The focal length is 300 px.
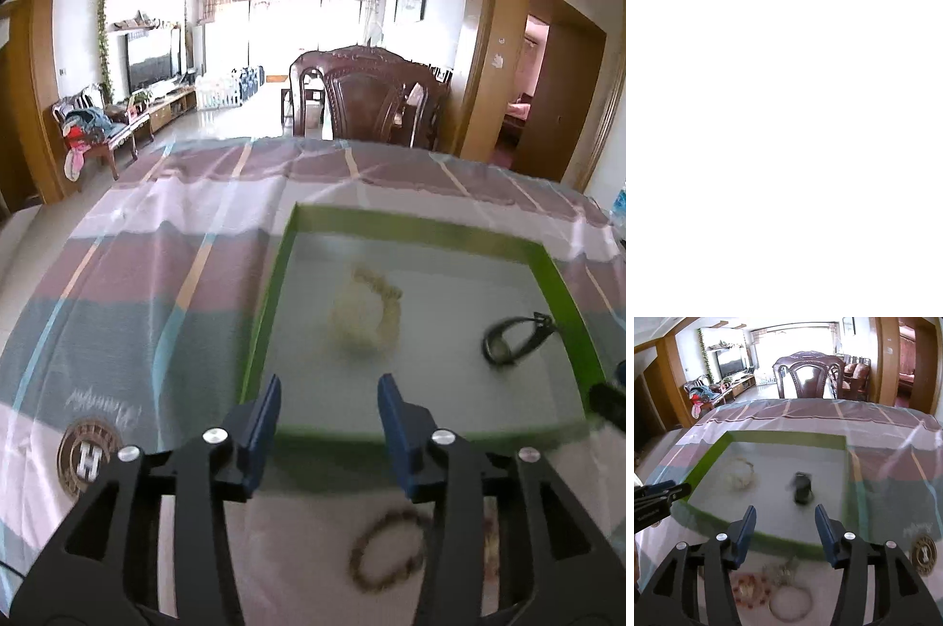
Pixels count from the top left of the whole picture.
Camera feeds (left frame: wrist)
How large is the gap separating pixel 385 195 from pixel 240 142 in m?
0.351

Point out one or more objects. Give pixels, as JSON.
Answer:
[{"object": "brown bead bracelet", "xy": [388, 549]}, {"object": "green-rimmed tray", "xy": [265, 308]}]

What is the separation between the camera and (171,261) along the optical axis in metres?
0.302

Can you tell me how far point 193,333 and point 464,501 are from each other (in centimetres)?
25.2

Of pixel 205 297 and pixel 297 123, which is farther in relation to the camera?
pixel 297 123

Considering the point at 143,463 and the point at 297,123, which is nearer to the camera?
the point at 143,463

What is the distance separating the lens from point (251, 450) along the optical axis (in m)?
0.075

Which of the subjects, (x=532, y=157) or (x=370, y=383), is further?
(x=532, y=157)

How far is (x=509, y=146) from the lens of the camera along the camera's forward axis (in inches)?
111.24

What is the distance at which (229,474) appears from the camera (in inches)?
2.65

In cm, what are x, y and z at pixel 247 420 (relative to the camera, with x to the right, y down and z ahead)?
(-2.1, 3.4, 8.9)

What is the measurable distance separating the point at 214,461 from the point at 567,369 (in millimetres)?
346

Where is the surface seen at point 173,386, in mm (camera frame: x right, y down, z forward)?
(-108, 57, 207)

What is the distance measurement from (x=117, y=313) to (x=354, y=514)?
29.1 cm

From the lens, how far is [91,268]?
0.307 metres

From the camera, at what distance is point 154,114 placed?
102.32 inches

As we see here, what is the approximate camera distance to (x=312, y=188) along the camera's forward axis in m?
0.421

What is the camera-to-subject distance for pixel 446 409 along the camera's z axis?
214 mm
